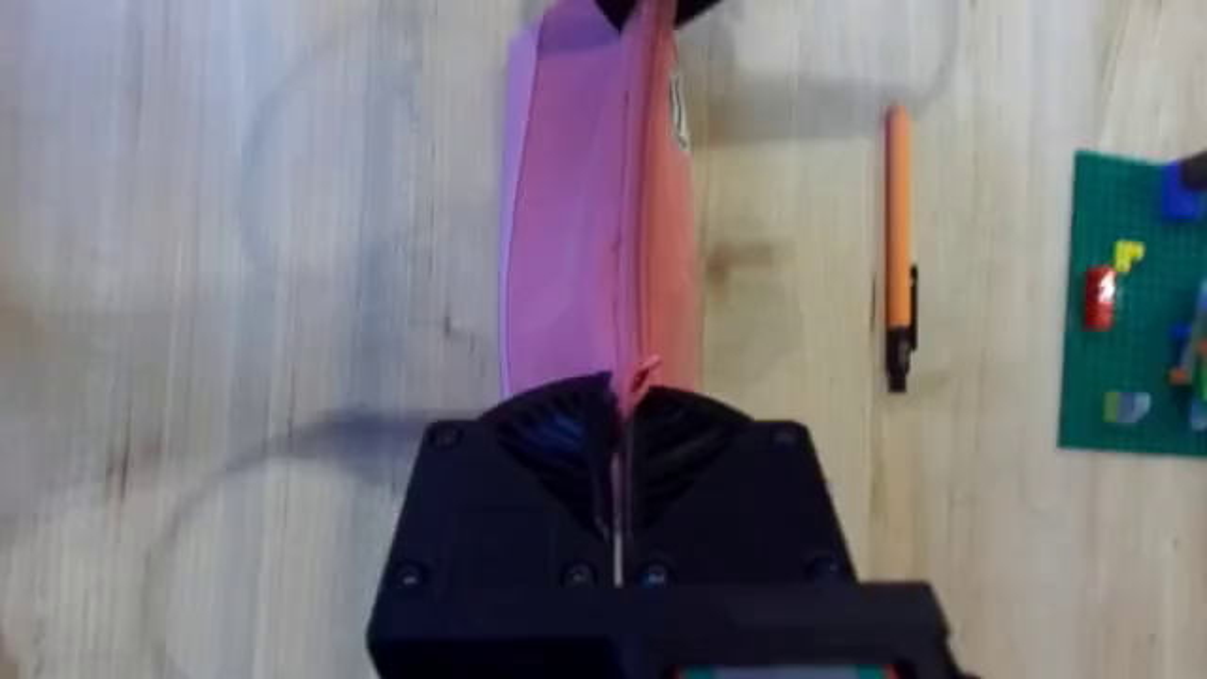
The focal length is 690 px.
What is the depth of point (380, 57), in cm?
30.4
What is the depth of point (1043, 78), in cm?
37.7
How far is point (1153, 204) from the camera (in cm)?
38.6
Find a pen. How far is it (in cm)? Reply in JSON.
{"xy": [898, 204], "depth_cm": 35.0}
